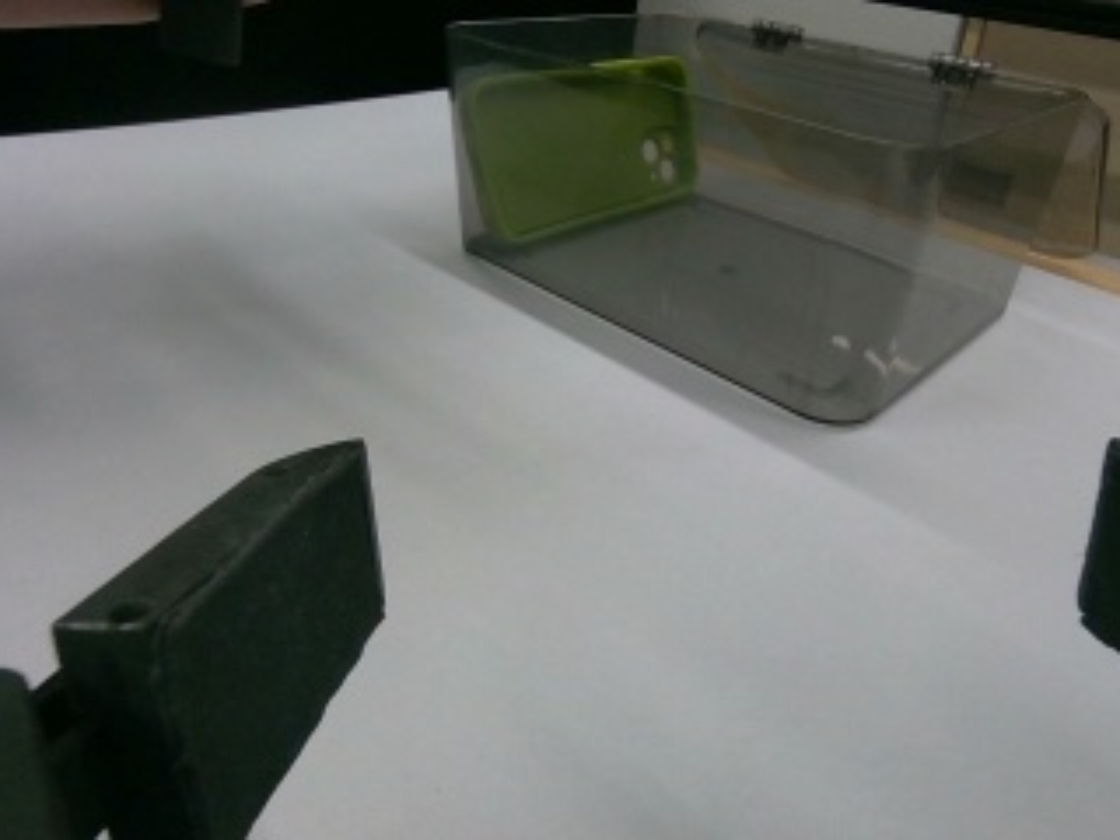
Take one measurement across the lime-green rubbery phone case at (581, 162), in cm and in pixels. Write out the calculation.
True size ≈ 5.5 cm
Endpoints: (569, 72), (590, 221)
Size in the image = √((590 - 569)² + (221 - 72)²) = 150 px
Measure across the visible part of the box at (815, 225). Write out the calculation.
True size ≈ 24.7 cm
Endpoints: (460, 157), (1017, 264)
Size in the image = √((1017 - 460)² + (264 - 157)²) = 567 px
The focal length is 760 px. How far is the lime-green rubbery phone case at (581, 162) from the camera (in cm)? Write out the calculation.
Distance = focal length × true size / size in the image = 760 × 5.5 / 150 = 27.9 cm
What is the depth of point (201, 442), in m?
0.235
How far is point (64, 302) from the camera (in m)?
0.301
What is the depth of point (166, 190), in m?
0.412
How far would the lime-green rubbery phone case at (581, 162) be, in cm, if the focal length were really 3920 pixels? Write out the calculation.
Distance = focal length × true size / size in the image = 3920 × 5.5 / 150 = 143.7 cm
